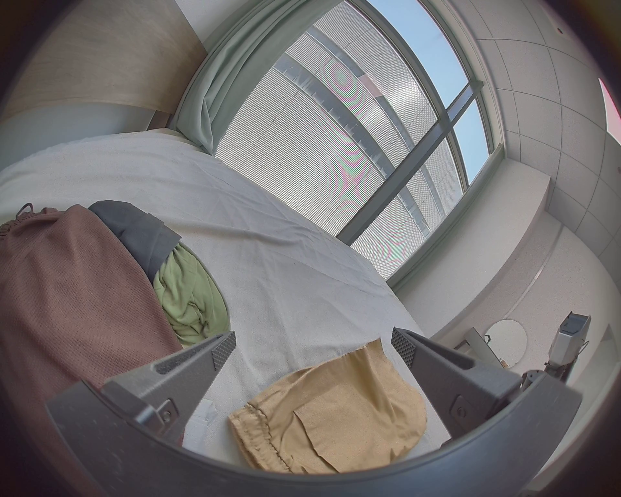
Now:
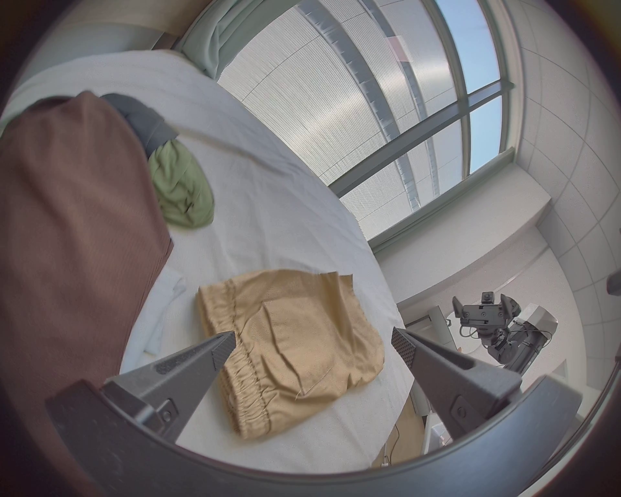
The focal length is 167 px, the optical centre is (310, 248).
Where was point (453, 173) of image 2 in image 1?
[452, 188]
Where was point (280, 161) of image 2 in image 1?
[287, 228]
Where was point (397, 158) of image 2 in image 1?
[398, 192]
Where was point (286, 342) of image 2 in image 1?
[323, 443]
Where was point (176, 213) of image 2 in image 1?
[192, 334]
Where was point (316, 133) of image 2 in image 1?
[315, 188]
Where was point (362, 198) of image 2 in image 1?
[373, 239]
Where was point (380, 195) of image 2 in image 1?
[389, 232]
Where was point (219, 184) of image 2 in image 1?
[230, 282]
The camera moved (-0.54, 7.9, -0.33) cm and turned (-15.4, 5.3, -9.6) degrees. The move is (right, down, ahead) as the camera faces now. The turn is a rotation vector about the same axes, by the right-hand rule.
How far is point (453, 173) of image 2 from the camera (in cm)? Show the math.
Same point in image 1: (452, 188)
Lens distortion: too large to triangulate
Depth ≈ 159.9 cm
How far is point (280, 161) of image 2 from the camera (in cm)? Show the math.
Same point in image 1: (287, 228)
Lens distortion: too large to triangulate
Depth ≈ 65.9 cm
